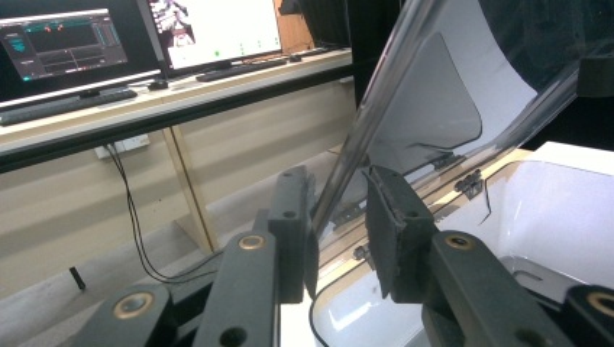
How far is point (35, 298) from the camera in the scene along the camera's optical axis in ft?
4.430

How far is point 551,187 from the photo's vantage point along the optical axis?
24.6cm

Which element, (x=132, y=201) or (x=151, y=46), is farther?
(x=151, y=46)

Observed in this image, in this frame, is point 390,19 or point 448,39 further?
point 390,19

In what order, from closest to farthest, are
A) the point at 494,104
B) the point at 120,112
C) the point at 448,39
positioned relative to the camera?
the point at 448,39 < the point at 494,104 < the point at 120,112

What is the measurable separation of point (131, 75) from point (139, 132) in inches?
28.37

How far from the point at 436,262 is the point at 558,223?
25.6 centimetres

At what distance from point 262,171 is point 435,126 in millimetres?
1381

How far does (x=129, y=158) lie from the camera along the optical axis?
3.660ft

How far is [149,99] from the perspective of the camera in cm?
113.1

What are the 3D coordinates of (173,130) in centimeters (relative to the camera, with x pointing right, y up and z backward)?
(-51.7, 16.6, -120.6)

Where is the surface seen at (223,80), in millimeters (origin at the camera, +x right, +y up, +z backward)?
(-351, 393, -1315)

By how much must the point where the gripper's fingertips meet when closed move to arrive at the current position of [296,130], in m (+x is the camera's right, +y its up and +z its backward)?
(-0.067, 0.222, -1.450)

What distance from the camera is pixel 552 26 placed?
181 mm

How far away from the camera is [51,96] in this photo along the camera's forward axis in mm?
1229

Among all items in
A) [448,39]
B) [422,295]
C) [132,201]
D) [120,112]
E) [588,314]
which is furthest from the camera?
[132,201]

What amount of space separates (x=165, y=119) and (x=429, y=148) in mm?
803

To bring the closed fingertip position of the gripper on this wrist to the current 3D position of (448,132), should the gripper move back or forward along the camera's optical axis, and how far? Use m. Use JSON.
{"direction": "forward", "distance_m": 0.068}

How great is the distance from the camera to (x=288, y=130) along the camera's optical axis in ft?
5.053

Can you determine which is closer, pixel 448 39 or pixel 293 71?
pixel 448 39

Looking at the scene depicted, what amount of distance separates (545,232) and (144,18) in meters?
1.549

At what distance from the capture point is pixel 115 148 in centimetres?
106.5

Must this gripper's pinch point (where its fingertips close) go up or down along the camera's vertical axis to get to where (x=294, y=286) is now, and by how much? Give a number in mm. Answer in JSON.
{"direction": "down", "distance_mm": 22}

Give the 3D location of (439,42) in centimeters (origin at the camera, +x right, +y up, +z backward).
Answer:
(4.9, 4.9, -11.7)

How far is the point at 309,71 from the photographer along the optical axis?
1.165 metres

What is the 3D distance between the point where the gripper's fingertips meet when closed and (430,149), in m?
0.092

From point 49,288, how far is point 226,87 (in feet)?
3.977
